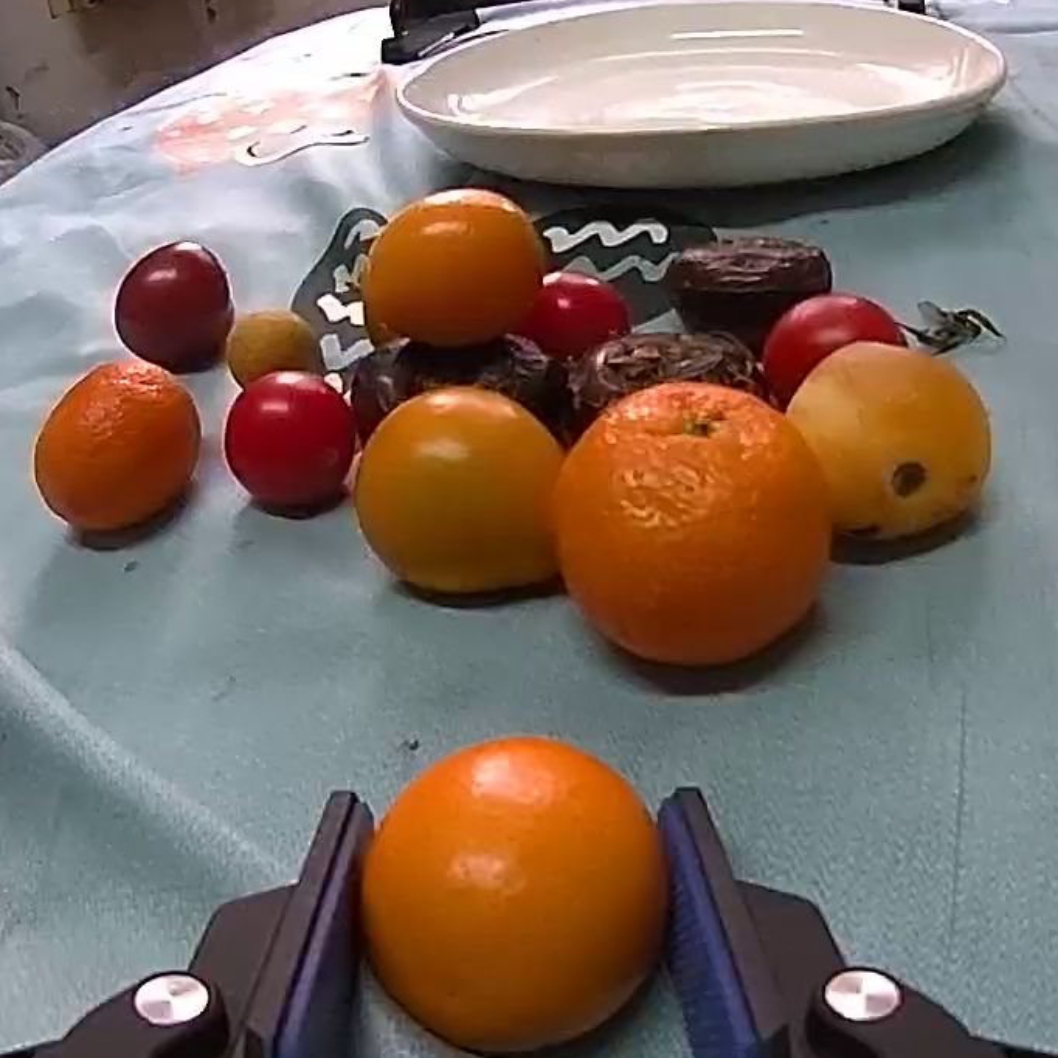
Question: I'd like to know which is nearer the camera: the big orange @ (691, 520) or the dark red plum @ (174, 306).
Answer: The big orange sits closer.

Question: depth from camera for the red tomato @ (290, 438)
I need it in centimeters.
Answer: About 20.1 centimeters from the camera.

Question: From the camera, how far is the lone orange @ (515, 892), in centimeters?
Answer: About 9.7 centimeters from the camera.

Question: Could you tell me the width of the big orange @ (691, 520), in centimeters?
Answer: Roughly 4.4 centimeters.

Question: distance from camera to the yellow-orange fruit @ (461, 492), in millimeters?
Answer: 163 millimeters from the camera.

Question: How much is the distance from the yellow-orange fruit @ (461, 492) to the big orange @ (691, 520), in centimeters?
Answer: My estimate is 4.4 centimeters.

